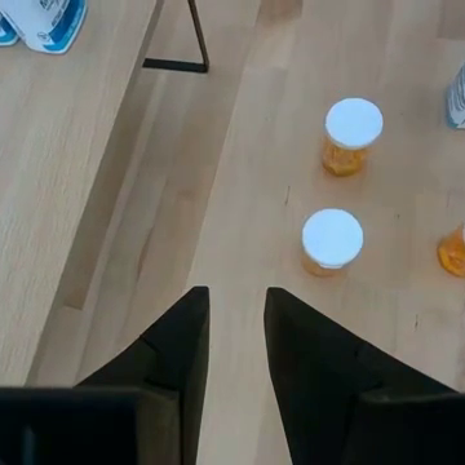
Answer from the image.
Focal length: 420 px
### I need the width of the white cap seen at (332, 231). (Unit: cm)
4.4 cm

### how far away is the white cap seen at (332, 231) from the camera in this shot
(Unit: cm)
32.1 cm

